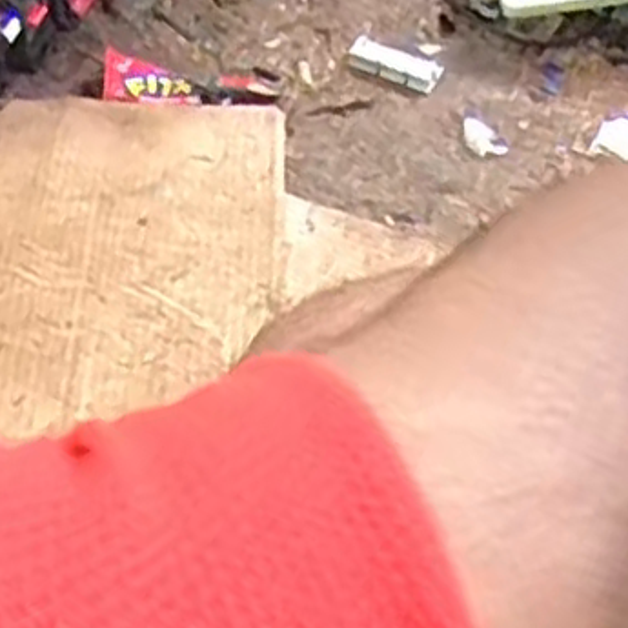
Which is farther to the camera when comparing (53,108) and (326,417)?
(53,108)

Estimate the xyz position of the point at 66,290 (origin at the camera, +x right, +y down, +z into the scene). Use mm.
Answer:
(-184, -18, 874)

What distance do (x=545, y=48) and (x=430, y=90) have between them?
135 millimetres

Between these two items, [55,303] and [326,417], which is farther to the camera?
[55,303]

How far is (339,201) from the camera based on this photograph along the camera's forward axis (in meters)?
0.975

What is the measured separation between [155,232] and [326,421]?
0.776 m

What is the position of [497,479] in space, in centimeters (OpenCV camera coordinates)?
(2.2, 1.9, 13.8)

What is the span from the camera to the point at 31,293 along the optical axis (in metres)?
0.873

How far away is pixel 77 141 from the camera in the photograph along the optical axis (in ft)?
3.156

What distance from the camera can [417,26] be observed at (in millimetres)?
1084

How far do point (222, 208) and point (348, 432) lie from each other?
0.798 meters

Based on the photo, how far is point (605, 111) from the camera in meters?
1.035

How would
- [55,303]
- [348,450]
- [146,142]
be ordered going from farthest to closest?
[146,142]
[55,303]
[348,450]

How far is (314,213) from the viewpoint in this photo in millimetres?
919

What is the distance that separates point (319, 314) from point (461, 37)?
2.654 feet

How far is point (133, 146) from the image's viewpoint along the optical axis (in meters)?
0.962

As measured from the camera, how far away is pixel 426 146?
3.286 ft

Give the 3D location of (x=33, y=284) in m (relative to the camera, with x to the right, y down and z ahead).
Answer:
(-0.209, -0.023, 0.878)

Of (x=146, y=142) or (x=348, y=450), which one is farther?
(x=146, y=142)

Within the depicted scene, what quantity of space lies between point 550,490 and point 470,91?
0.933 m

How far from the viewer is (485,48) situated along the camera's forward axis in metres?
1.069

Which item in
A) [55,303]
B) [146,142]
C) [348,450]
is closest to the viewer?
[348,450]

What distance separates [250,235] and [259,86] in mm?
197
